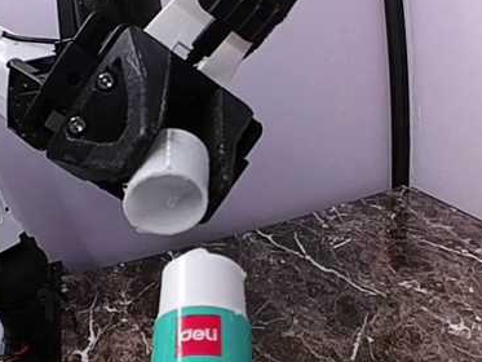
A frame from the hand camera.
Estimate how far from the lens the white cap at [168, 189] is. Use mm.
Approximately 124 mm.

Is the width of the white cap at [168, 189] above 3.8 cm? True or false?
False.

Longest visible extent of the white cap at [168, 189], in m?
Approximately 0.032 m.

